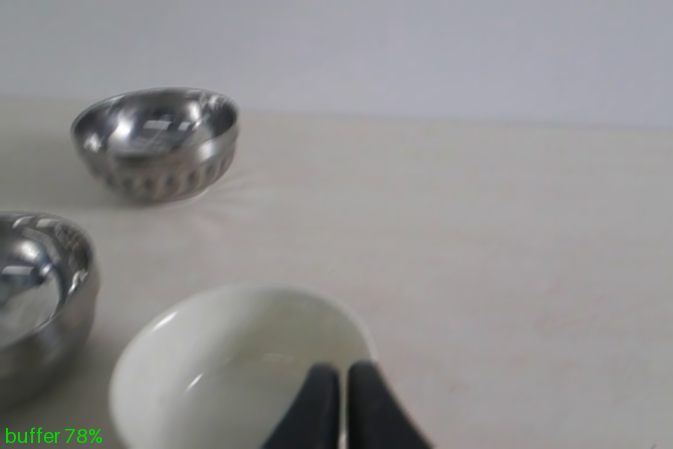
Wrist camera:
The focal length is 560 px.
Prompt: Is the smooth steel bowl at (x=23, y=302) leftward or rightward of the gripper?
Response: In this image, the smooth steel bowl at (x=23, y=302) sits on the gripper's left.

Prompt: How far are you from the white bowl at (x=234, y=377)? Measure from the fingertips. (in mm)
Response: Straight-line range from the fingertips to the white bowl at (x=234, y=377): 239 mm.

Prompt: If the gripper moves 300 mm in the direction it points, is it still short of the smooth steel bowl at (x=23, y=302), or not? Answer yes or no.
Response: no

